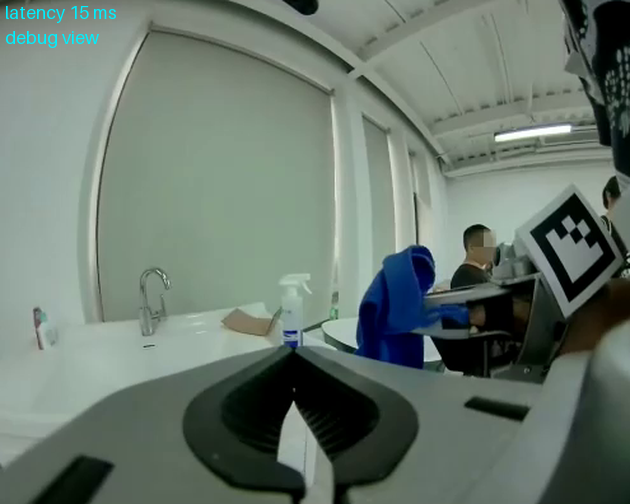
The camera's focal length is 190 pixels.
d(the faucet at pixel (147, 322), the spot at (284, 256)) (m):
0.9
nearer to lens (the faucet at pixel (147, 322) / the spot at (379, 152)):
faucet at pixel (147, 322)
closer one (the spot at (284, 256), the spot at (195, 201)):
spot at (195, 201)
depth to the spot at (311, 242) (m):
1.5
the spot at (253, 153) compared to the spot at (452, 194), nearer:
spot at (253, 153)
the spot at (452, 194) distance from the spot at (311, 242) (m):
4.0
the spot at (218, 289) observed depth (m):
1.0
